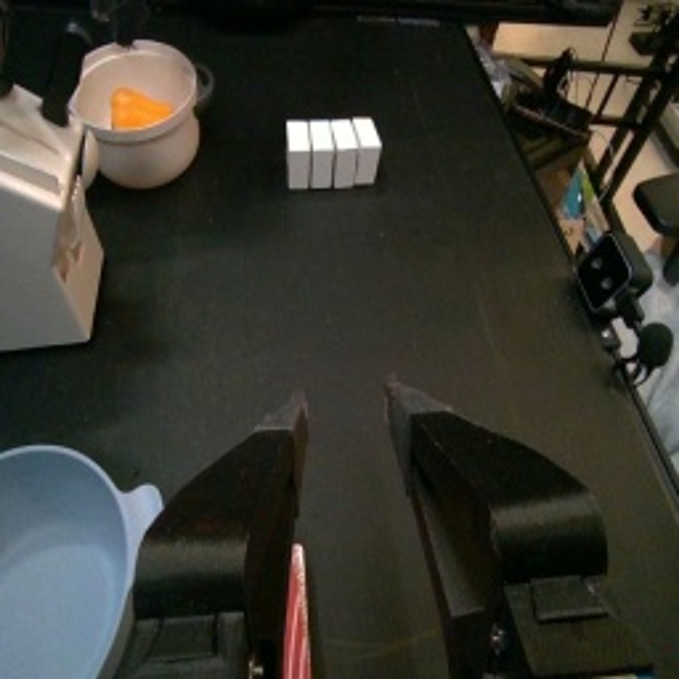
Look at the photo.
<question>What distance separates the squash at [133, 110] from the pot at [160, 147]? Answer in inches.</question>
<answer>1.7 in</answer>
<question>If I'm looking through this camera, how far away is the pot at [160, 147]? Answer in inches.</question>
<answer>15.4 in</answer>
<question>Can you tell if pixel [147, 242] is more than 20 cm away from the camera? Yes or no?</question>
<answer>Yes</answer>
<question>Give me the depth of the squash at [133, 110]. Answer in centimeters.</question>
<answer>39.9 cm</answer>
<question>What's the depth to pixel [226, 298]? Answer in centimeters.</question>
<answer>37.2 cm</answer>
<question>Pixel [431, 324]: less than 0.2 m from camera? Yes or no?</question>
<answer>No</answer>
